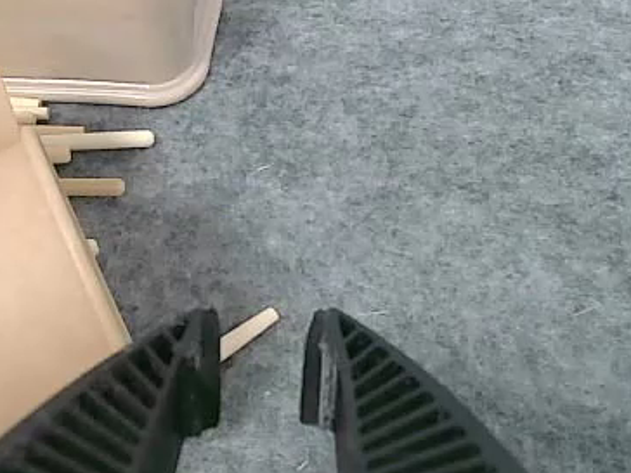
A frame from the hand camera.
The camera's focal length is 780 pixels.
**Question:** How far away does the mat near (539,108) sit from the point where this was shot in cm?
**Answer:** 26.6 cm.

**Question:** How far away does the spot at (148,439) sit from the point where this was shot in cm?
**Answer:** 9.9 cm.

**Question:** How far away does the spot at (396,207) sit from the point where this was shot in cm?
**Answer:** 24.2 cm.

